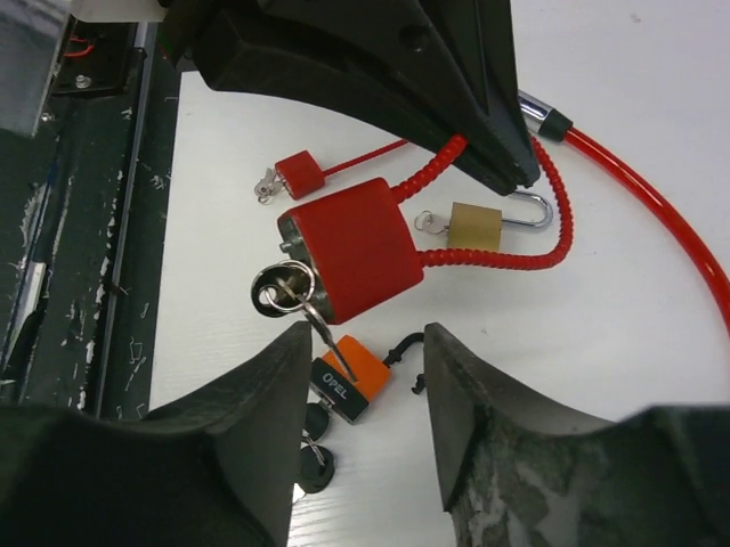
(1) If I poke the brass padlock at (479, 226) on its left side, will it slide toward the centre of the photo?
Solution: No.
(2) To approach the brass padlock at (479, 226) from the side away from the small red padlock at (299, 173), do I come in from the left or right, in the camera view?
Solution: Right.
